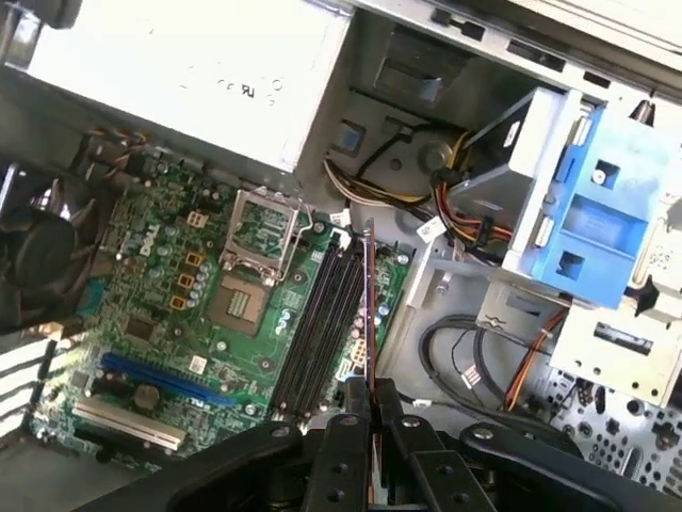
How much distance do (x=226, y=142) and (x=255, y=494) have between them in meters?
0.147

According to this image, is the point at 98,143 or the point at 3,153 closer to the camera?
the point at 3,153

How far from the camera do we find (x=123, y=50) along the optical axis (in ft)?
0.623

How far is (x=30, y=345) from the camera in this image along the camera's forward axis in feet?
1.016

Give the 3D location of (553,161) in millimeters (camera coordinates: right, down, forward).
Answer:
(96, -45, 189)

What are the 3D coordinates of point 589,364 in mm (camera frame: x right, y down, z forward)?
(117, 49, 198)

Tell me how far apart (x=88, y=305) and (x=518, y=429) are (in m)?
0.346

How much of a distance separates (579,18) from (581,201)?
0.077 m

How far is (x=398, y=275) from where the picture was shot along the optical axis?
34.1cm

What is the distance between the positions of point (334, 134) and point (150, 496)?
0.995 feet

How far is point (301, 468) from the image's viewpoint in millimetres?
104

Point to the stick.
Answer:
(370, 303)

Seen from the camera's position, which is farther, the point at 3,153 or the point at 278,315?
the point at 278,315

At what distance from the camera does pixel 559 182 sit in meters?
0.195

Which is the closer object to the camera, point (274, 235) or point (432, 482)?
point (432, 482)

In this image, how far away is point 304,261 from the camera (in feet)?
1.110

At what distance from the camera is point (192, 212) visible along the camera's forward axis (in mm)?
323

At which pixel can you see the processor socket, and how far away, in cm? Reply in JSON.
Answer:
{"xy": [242, 303], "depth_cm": 33.8}

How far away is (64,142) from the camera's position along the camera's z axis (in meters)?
0.250
